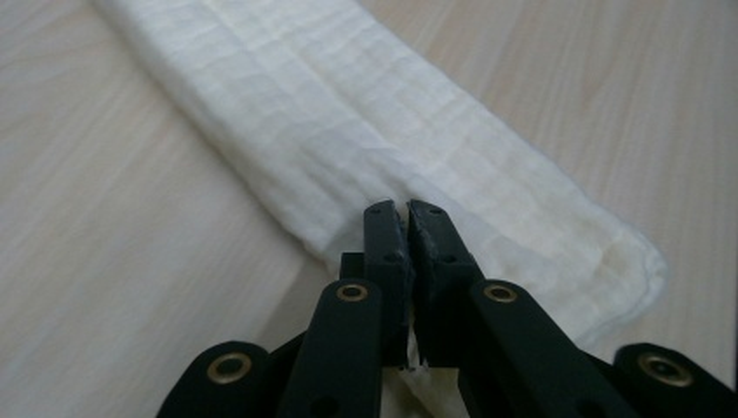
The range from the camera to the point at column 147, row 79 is 5.2 in.
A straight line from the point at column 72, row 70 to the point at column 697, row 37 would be 10.4 in long.
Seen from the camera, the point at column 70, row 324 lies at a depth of 4.0 in.
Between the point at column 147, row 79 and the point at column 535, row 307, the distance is 5.6 in.
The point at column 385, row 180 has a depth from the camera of 4.3 in.
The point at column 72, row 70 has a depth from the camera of 5.1 in.
